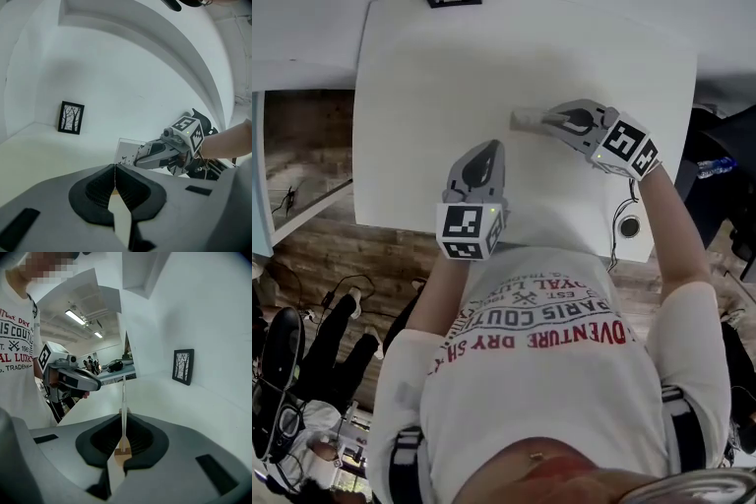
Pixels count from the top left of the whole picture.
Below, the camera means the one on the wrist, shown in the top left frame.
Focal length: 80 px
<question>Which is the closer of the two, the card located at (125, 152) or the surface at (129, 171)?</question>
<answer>surface at (129, 171)</answer>
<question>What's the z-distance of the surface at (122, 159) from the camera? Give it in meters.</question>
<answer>0.167</answer>
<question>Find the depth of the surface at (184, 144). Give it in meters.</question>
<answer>0.173</answer>
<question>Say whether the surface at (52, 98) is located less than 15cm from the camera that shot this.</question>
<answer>no</answer>
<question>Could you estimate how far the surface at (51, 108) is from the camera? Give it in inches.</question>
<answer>11.6</answer>
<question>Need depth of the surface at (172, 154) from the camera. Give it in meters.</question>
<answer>0.167</answer>
